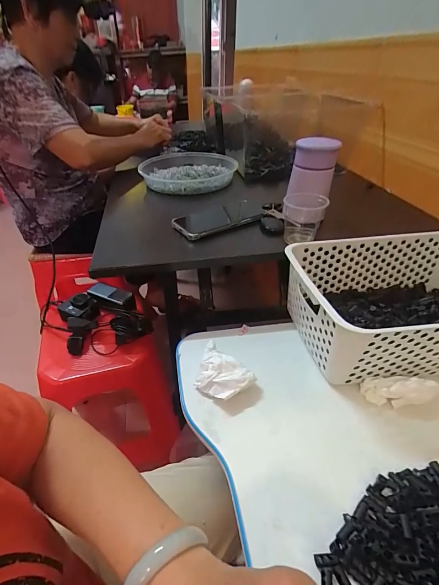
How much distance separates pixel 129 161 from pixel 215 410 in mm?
761

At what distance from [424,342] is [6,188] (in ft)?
3.647

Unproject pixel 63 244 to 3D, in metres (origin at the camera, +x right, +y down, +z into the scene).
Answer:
(-0.529, -0.158, 0.994)

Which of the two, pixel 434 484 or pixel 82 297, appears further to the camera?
pixel 82 297

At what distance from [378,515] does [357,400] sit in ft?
0.438

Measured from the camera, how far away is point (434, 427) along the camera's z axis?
0.373m

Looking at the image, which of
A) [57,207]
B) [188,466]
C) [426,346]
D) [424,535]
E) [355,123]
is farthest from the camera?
[57,207]

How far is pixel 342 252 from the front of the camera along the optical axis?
518mm

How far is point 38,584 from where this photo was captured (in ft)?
0.652

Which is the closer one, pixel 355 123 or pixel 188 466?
pixel 188 466

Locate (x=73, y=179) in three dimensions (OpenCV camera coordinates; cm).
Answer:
(-46.4, -35.0, 95.0)

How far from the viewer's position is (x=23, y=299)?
209.5 centimetres

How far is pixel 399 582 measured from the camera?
0.821ft

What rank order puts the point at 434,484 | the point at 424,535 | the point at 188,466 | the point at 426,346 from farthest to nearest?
the point at 188,466 > the point at 426,346 > the point at 434,484 > the point at 424,535

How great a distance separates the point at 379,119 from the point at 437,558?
0.758 metres

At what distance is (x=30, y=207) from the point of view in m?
0.913

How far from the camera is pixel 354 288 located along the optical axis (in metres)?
0.557

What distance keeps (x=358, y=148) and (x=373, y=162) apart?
0.051 metres

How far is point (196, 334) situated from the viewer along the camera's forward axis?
0.485 metres

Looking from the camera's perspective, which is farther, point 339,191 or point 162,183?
point 339,191

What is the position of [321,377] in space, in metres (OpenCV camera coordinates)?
(0.134, 0.116, 0.421)

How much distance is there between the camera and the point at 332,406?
15.22 inches

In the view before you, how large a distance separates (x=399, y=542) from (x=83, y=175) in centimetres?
111.0
